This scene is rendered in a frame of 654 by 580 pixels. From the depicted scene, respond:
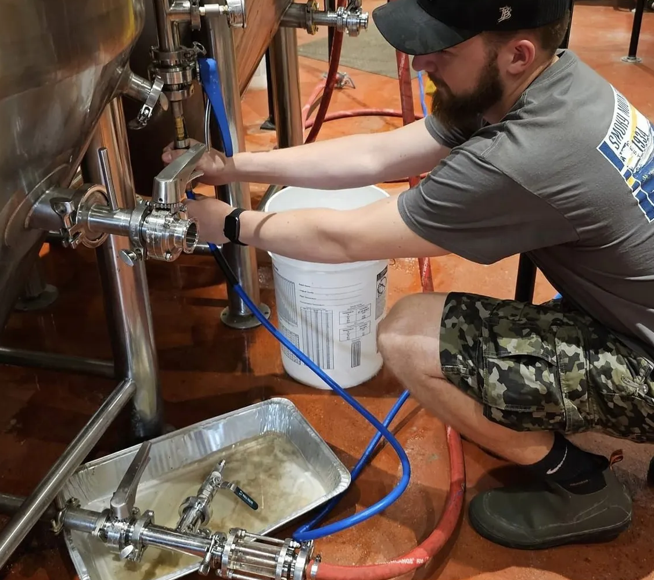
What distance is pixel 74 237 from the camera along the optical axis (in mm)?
866

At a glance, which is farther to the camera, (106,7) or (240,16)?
(240,16)

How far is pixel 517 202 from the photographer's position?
3.05 ft

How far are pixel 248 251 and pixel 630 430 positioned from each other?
33.7 inches

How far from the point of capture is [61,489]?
1.09 metres

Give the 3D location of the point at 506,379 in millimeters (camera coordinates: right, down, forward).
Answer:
(256, 128, 1056)

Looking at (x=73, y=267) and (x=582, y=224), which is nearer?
(x=582, y=224)

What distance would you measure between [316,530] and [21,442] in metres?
0.63

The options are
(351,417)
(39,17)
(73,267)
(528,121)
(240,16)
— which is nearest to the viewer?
(39,17)

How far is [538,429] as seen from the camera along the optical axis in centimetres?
112

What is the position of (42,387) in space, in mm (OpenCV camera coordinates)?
(-580, 198, 1547)

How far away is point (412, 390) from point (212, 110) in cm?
59

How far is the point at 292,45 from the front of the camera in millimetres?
1887

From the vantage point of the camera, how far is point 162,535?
3.40ft

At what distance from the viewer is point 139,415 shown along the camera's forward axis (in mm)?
1317

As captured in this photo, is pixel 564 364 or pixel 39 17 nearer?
pixel 39 17

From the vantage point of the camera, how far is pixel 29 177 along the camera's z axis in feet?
2.60

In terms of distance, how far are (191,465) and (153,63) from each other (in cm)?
68

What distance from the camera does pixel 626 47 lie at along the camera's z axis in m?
3.45

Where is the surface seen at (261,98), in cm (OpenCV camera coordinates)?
(-26, -77, 296)

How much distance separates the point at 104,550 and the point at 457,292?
67 centimetres

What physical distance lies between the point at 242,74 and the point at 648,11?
11.0 ft

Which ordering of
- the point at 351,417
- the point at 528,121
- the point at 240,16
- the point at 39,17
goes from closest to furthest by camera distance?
the point at 39,17, the point at 528,121, the point at 240,16, the point at 351,417
